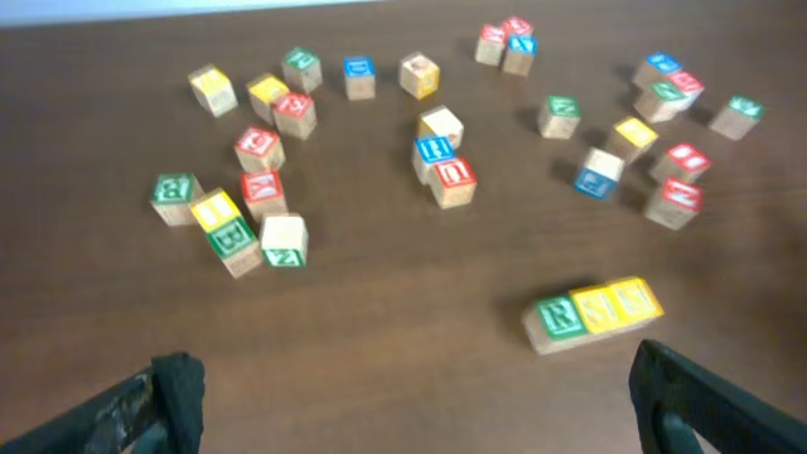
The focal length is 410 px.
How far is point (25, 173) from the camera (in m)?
0.381
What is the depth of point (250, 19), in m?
0.534
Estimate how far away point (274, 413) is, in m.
0.279
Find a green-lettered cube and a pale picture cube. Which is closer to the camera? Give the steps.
Green-lettered cube: pixel (284, 233), depth ≈ 32.2 cm
Pale picture cube: pixel (738, 117), depth ≈ 43.4 cm
Comparison: 32.2 < 43.4
Answer: green-lettered cube
